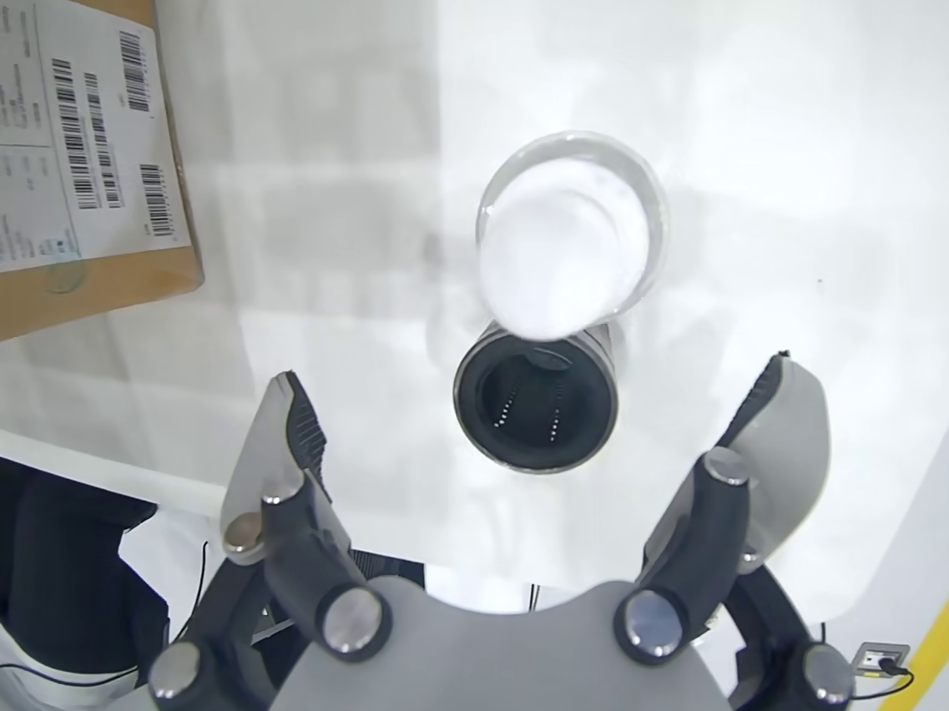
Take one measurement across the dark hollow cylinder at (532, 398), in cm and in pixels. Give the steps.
Actual size ~ 5.1 cm
Opposite edges: (453, 398), (616, 400)
Size in pixels = sqrt((616 - 453)**2 + (400 - 398)**2) = 163 px
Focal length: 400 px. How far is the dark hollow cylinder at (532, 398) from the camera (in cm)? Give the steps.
Depth = focal length * actual size / size in pixels = 400 * 5.1 / 163 = 12.5 cm
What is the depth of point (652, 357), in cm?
18.0
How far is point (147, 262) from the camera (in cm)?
17.6
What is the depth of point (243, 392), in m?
0.232
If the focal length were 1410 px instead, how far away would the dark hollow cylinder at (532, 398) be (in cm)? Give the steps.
Depth = focal length * actual size / size in pixels = 1410 * 5.1 / 163 = 44.1 cm
